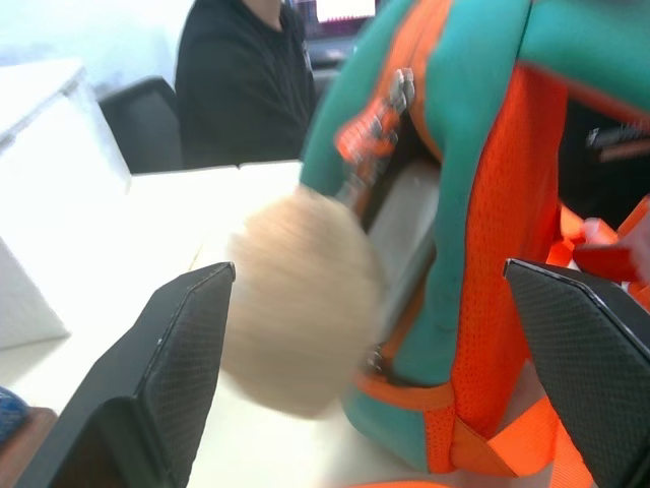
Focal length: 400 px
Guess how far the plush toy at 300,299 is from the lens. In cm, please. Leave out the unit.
11.7
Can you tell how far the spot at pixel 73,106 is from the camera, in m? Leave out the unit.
0.493
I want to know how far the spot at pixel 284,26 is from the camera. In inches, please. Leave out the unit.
35.2
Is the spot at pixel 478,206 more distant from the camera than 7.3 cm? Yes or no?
yes
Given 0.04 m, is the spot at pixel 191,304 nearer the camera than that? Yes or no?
no
